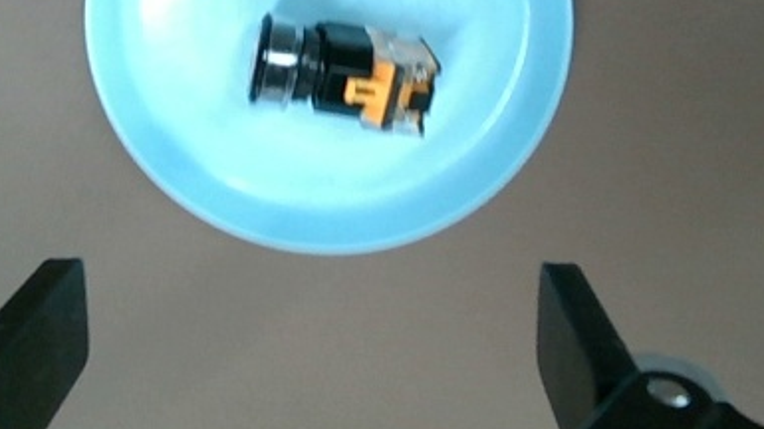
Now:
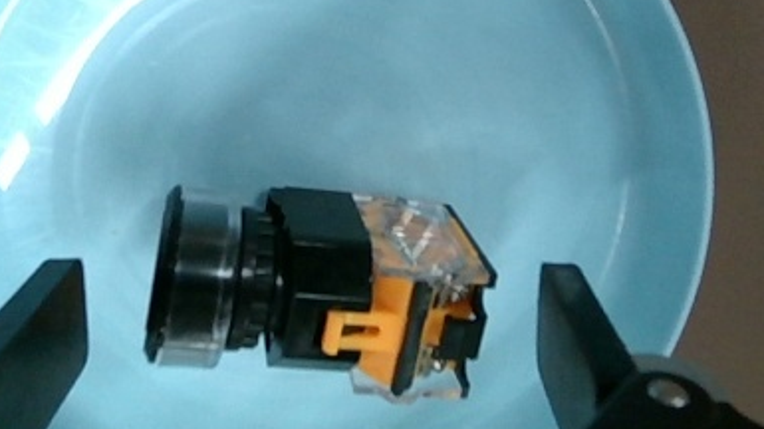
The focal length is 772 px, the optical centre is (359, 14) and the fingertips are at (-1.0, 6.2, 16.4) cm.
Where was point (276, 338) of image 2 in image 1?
[319, 95]
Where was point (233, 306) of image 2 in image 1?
[297, 77]
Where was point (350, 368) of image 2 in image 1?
[358, 113]
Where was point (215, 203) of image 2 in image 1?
[289, 24]
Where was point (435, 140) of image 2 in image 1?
out of view
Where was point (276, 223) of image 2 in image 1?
[322, 37]
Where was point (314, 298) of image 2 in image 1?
[341, 72]
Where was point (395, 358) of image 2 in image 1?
[384, 109]
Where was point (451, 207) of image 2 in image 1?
[422, 38]
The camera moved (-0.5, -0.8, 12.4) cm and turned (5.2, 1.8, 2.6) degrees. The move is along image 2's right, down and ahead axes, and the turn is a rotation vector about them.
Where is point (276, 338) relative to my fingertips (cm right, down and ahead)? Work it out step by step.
Match in image 1: (319, 95)
Lens distortion: small
Corrected for the turn = (319, 95) rotated by (-5.2, -1.8, -2.6) degrees = (299, 169)
Disparity in y = 169 - 338 = -169 px
Pixels from centre = 169 - 14 = 155 px
Depth = (focal length × move down - pixels from centre × move ahead) / disparity = (772 × (-0.8) - 155 × 12.4) / (-169) = (-617.6 - 1922) / (-169) = -2539.6 / (-169) = 15.0 cm
Right of the camera = (x - centre x) × depth / focal length = (276 - 359) × 15.0 / 772 = -1.6 cm
Down from the camera = (y - centre y) × depth / focal length = (338 - 14) × 15.0 / 772 = 6.3 cm
From the fingertips = (right, down, depth) - fingertips = (-1.6, 6.3, 15.0) - (-1.0, 6.2, 16.4) = (-0.6, 0.1, -1.4) cm
Between the fingers? yes
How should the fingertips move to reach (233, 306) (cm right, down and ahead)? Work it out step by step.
Match in image 1: (297, 77)
Lens distortion: small
Corrected for the turn = (297, 77) rotated by (-5.2, -1.8, -2.6) degrees = (276, 152)
Disparity in y = 152 - 306 = -154 px
Pixels from centre = 152 - 14 = 138 px
Depth = (focal length × move down - pixels from centre × move ahead) / disparity = (772 × (-0.8) - 138 × 12.4) / (-154) = (-617.6 - 1711.2) / (-154) = -2328.8 / (-154) = 15.1 cm
Right of the camera = (x - centre x) × depth / focal length = (233 - 359) × 15.1 / 772 = -2.5 cm
Down from the camera = (y - centre y) × depth / focal length = (306 - 14) × 15.1 / 772 = 5.7 cm
From the fingertips = (right, down, depth) - fingertips = (-2.5, 5.7, 15.1) - (-1.0, 6.2, 16.4) = (-1.5, -0.5, -1.3) cm
Between the fingers? yes
